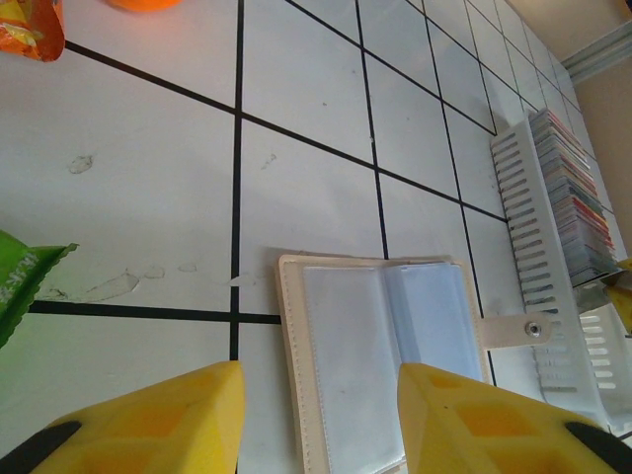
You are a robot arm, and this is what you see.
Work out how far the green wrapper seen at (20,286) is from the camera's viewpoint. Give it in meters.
About 0.11 m from the camera.

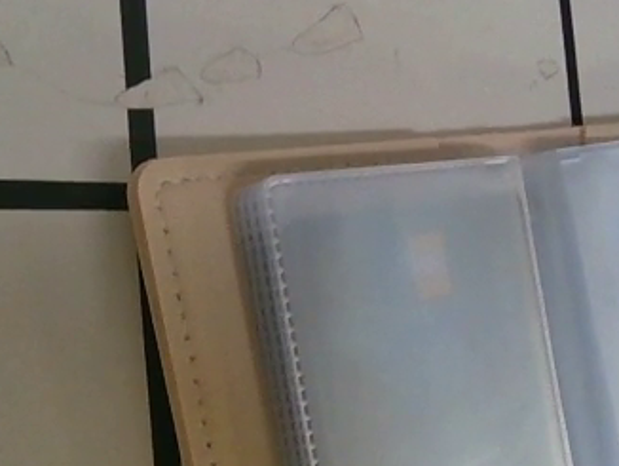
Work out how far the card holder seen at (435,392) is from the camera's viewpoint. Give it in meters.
About 0.12 m from the camera.

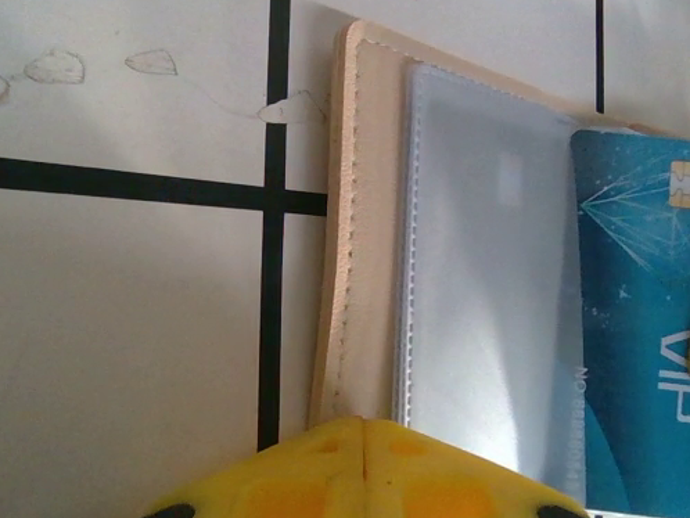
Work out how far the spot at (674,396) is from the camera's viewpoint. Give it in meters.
About 0.12 m from the camera.

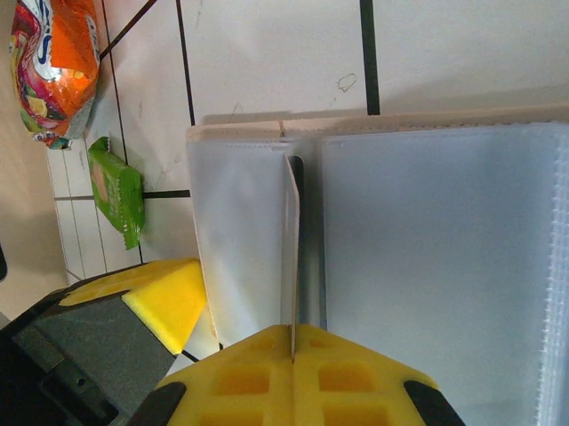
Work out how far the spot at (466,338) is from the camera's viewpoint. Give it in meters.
About 0.08 m from the camera.

